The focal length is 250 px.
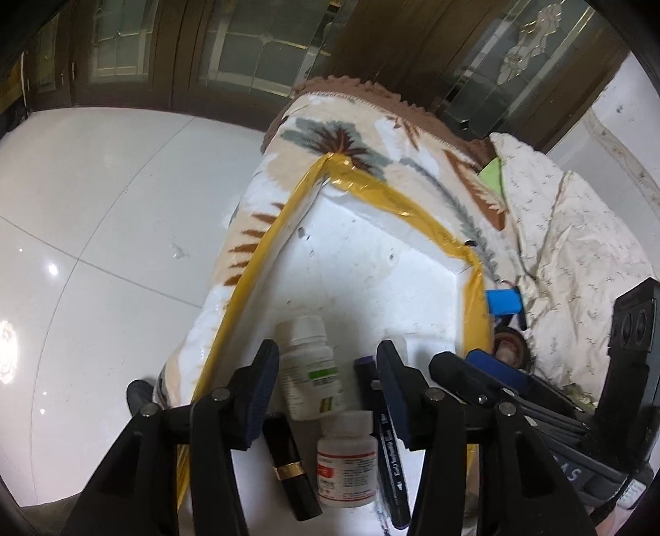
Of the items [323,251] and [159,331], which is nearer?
[323,251]

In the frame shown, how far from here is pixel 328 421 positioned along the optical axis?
127mm

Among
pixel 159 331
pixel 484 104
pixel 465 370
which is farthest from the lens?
pixel 484 104

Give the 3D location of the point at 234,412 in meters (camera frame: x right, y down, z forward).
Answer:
(-0.032, 0.046, 0.074)

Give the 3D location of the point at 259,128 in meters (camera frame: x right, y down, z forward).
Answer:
(-0.296, -0.649, 0.932)

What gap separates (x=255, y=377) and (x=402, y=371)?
0.189 feet

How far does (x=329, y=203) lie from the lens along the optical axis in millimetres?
222

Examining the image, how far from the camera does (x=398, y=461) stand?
0.136m

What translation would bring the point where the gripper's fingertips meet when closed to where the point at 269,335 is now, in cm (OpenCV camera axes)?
(-3.7, 0.1, 2.6)

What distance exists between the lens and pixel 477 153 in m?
0.484

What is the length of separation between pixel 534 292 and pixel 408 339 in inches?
10.99

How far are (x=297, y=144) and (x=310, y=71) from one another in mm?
748

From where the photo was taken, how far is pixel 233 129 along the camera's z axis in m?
0.892

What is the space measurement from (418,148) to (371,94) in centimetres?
20.1

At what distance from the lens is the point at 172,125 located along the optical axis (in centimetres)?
78.8

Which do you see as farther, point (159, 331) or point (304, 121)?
point (159, 331)

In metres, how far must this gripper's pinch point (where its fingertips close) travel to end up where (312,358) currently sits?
0.013

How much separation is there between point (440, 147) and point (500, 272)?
0.246m

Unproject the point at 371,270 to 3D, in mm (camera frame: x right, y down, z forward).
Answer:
(36, -7, 212)

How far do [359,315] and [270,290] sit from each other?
0.227 ft

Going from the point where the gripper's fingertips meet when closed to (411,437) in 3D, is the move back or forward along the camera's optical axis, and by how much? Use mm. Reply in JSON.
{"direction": "back", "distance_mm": 67}

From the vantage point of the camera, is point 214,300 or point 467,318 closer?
point 214,300

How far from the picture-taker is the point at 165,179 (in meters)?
0.671

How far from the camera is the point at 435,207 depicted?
302mm

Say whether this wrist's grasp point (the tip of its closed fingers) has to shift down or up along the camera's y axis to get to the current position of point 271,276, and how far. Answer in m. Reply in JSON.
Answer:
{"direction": "up", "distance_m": 0.037}

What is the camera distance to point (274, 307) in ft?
0.542

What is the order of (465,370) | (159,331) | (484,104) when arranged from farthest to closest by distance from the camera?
(484,104)
(159,331)
(465,370)
